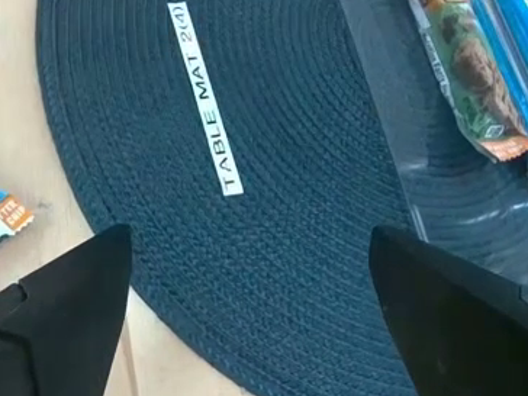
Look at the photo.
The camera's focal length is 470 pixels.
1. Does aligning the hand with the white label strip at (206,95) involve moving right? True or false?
false
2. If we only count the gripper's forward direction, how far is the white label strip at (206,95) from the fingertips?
10.8 cm
